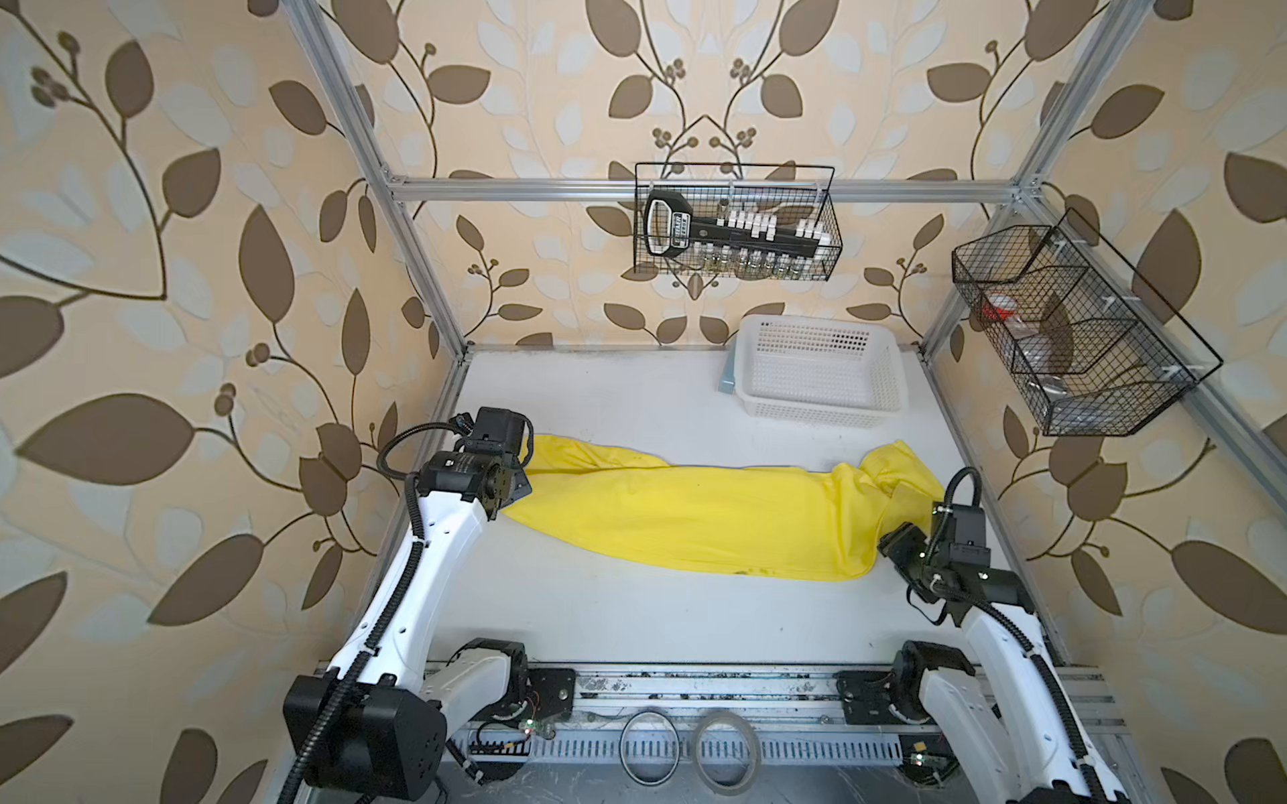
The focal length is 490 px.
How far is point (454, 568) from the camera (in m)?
0.489
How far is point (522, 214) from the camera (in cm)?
99.5
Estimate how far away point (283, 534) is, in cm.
70.6
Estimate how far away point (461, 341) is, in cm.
124.9
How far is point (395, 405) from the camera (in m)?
1.010
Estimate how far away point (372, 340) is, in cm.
92.1
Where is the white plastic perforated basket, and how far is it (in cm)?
(787, 368), 119.0 cm
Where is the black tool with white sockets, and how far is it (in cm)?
(671, 225), 86.3 cm
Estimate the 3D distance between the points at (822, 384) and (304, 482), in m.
1.021
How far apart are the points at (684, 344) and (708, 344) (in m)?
0.063
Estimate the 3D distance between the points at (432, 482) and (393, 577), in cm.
10.2
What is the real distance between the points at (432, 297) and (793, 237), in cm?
81.1
